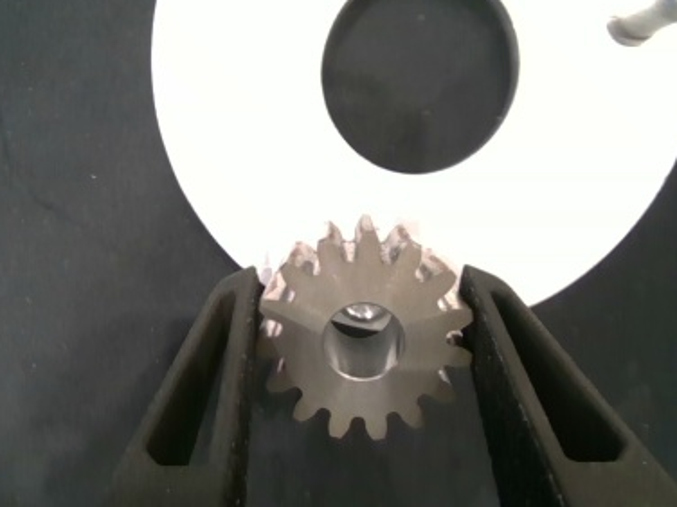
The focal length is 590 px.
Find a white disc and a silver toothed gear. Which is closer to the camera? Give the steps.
White disc: at (530, 211), depth ≈ 15.3 cm
Silver toothed gear: at (324, 320), depth ≈ 11.0 cm
Depths: 11.0 < 15.3
Answer: silver toothed gear
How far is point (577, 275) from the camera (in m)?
0.16
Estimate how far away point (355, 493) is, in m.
0.18
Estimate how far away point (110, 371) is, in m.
0.18
